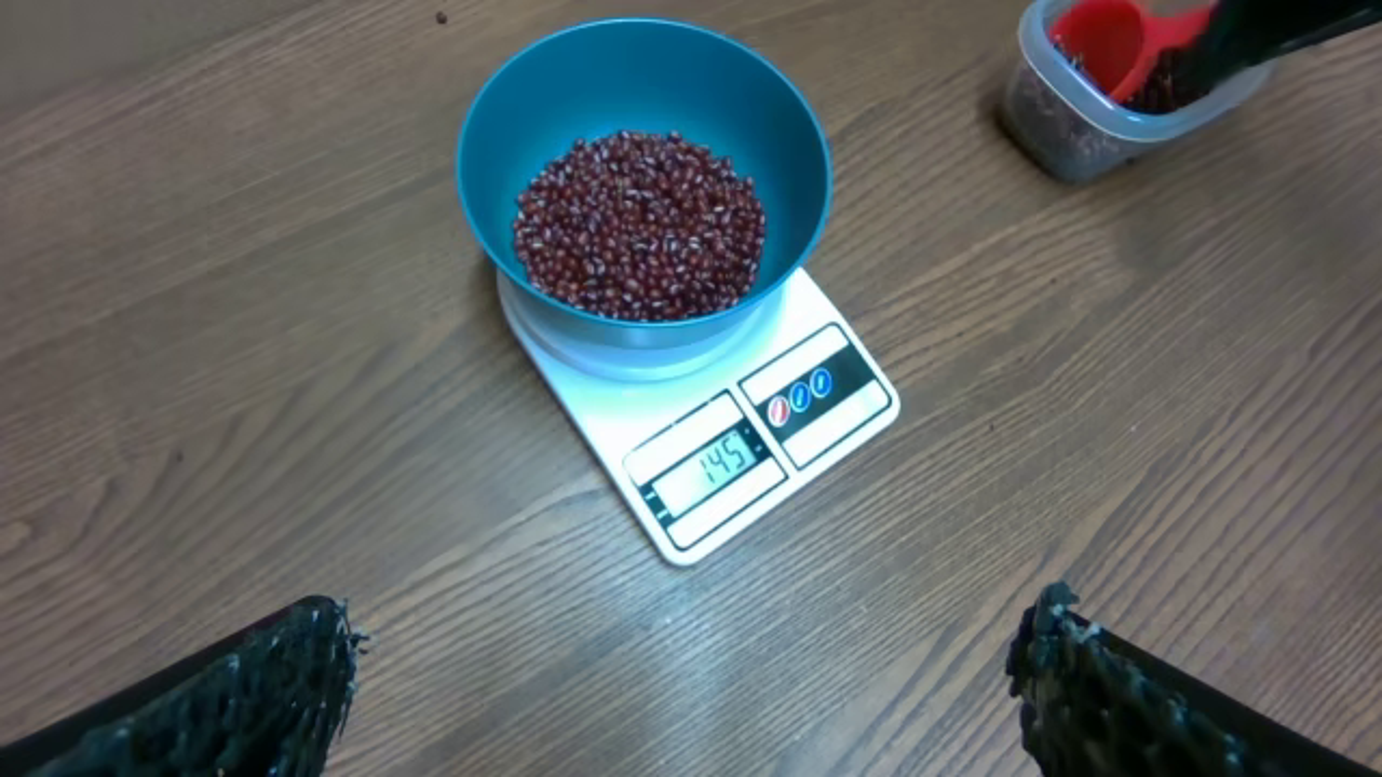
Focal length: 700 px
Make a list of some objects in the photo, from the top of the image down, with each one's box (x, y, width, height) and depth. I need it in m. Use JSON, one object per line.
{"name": "clear plastic container", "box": [1000, 0, 272, 181], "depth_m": 0.418}
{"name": "blue bowl", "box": [456, 19, 375, 328], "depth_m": 0.355}
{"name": "red bean", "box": [512, 132, 255, 190], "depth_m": 0.351}
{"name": "white digital kitchen scale", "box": [499, 270, 399, 295], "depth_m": 0.352}

